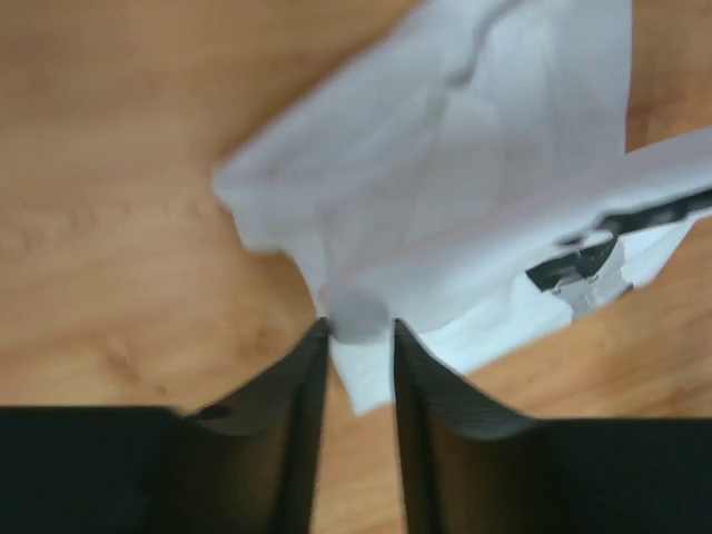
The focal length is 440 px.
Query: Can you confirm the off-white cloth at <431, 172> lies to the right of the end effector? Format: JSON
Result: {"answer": true}
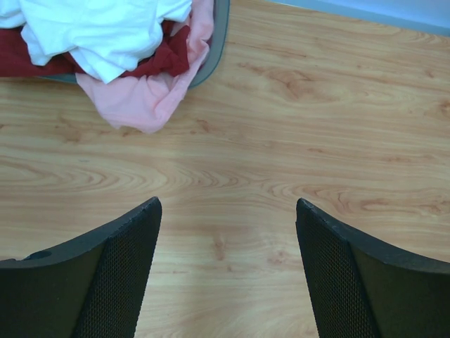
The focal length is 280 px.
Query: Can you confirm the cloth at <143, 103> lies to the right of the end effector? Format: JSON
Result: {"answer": false}
